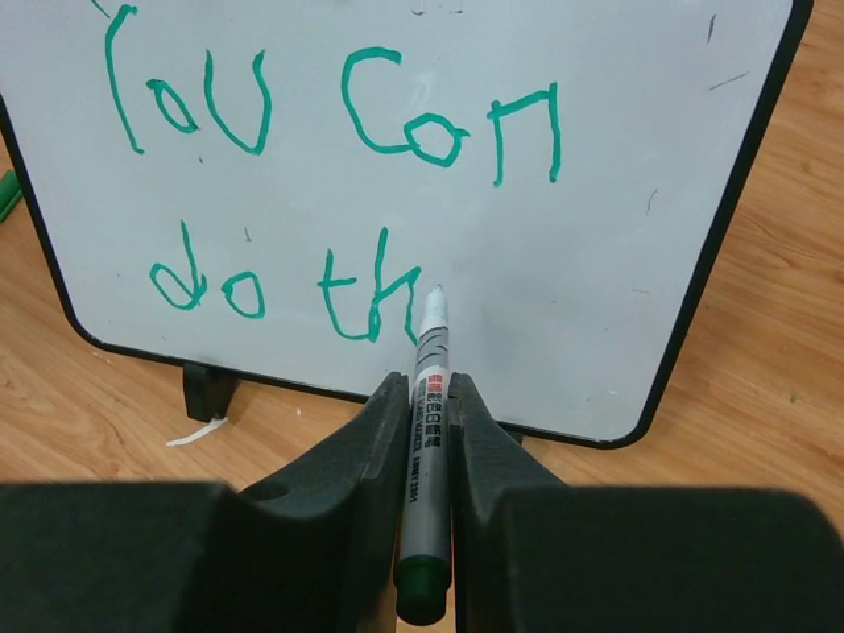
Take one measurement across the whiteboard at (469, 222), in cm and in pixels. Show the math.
Actual size: about 29.9 cm
Endpoints: (34, 222), (727, 222)
Size in the image = 727 - 34 = 693 px
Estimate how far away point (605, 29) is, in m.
0.180
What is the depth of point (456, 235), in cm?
22.8
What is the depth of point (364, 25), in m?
0.191
